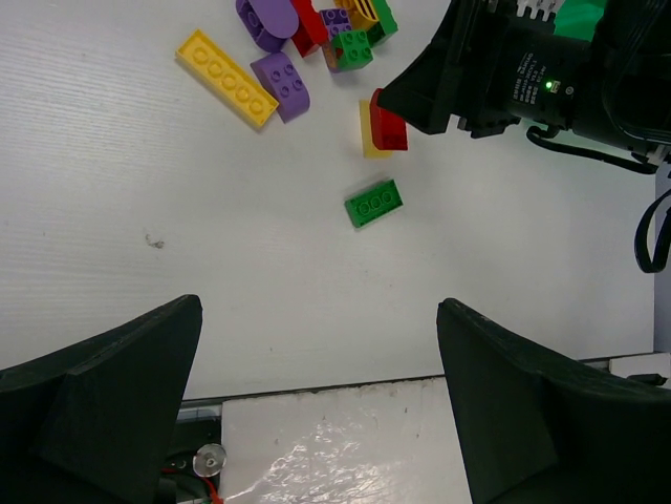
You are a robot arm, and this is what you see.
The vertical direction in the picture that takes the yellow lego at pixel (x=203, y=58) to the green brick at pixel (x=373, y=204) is down.
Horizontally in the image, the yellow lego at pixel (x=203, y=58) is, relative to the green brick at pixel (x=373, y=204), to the left.
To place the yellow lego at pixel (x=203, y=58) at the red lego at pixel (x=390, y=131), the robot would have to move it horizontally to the right in the image.
